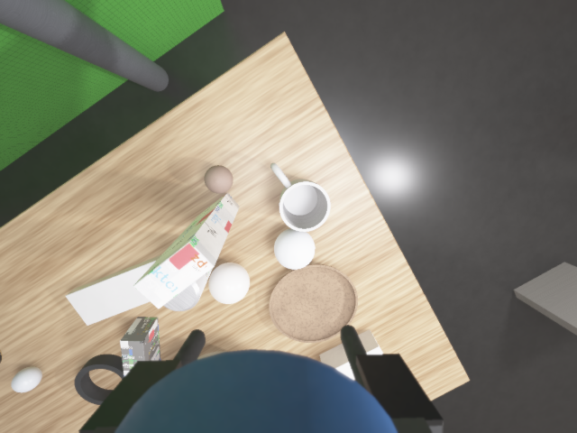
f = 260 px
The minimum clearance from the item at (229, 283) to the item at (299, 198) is 111 millimeters.
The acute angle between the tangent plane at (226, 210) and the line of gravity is 0°.
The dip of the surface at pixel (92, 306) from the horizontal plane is 0°.
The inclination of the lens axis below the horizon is 73°.
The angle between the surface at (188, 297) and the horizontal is 0°.
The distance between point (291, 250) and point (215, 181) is 151 millimeters.
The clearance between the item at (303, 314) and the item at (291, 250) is 15 millimeters.
